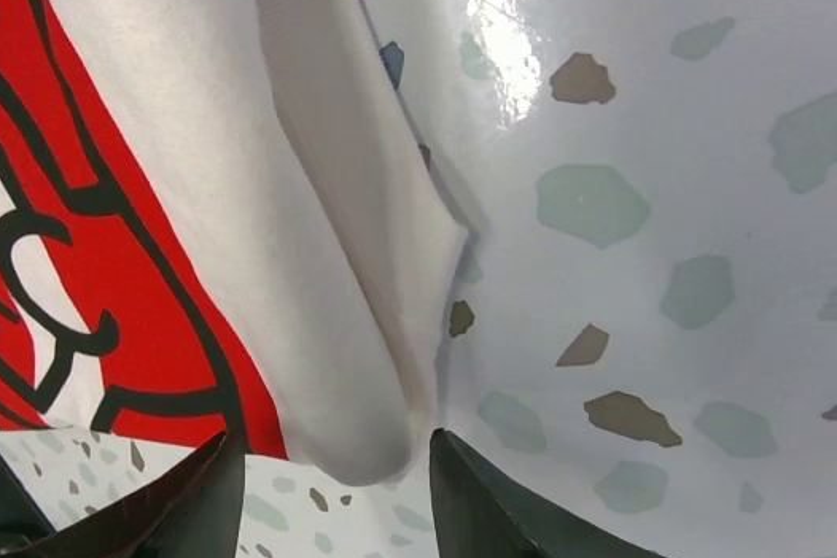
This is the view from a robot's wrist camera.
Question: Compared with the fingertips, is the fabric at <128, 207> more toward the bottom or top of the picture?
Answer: The fabric at <128, 207> is closer to the top edge than the fingertips.

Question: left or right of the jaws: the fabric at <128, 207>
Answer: To line up with the fabric at <128, 207>, the gripper must shift left.

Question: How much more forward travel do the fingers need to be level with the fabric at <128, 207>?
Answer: In the gripper's forward direction, the gap from the tips to the fabric at <128, 207> measures 3.2 centimetres.

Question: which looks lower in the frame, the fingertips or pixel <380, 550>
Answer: Pixel <380, 550> is lower in the frame.

